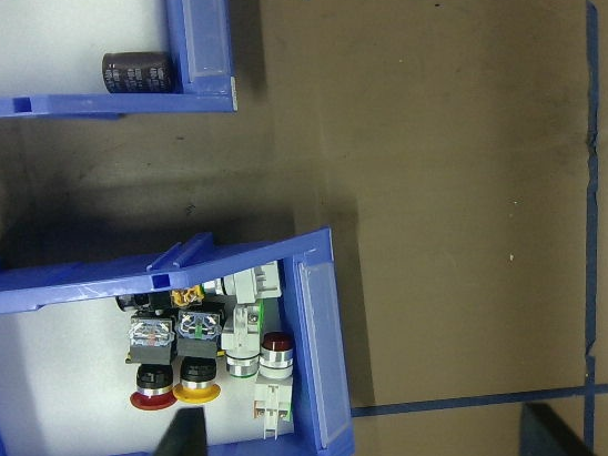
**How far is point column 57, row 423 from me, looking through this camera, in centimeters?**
45.7 cm

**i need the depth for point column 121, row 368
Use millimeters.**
448 mm

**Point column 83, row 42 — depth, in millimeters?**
404 mm

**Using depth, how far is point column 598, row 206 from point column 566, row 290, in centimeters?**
7.8 cm

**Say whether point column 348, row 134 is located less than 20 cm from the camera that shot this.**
no

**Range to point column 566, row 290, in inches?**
17.7 in

